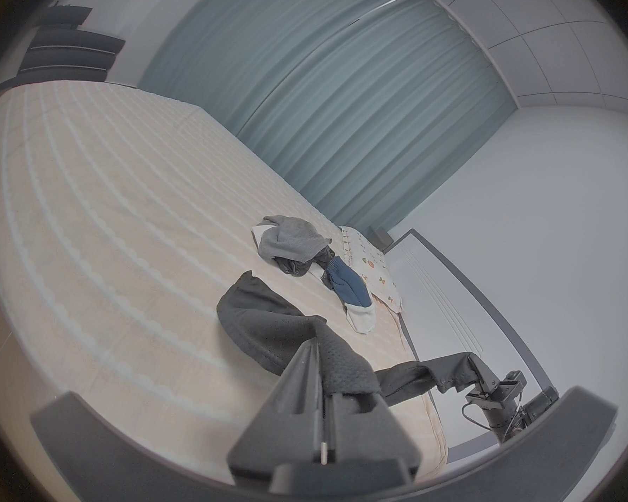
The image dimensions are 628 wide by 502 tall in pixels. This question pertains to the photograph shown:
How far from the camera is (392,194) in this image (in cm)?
158.4

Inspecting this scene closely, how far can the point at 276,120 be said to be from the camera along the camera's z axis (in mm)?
1343

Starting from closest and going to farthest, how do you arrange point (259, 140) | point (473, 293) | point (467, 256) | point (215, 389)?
point (215, 389), point (473, 293), point (467, 256), point (259, 140)

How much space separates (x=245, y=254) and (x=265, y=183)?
61.7 centimetres

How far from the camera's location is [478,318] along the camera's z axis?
1.940 ft

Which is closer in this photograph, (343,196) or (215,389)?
(215,389)

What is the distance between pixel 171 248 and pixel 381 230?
5.723 feet

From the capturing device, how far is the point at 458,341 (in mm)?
607

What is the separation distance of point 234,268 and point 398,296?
925 mm

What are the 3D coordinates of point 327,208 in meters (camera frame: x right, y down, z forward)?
(0.122, -0.398, 1.685)

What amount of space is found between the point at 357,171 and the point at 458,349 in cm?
148.0

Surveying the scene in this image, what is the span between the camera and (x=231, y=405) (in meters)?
0.202

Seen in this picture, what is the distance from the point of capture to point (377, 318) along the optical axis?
0.783 m

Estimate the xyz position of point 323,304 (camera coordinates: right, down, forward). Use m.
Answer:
(0.029, 0.170, 0.563)

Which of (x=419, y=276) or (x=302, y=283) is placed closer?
(x=302, y=283)

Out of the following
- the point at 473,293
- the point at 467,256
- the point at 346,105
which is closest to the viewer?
the point at 473,293

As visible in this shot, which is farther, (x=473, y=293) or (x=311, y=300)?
(x=473, y=293)

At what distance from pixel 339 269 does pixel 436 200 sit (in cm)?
137.8

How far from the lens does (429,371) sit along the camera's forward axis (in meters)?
0.203

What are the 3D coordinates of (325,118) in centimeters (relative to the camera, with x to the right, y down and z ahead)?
(8.6, -111.4, 131.6)

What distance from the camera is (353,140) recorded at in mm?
1390

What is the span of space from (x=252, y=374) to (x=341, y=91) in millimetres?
1820

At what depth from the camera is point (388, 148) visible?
1.395 meters
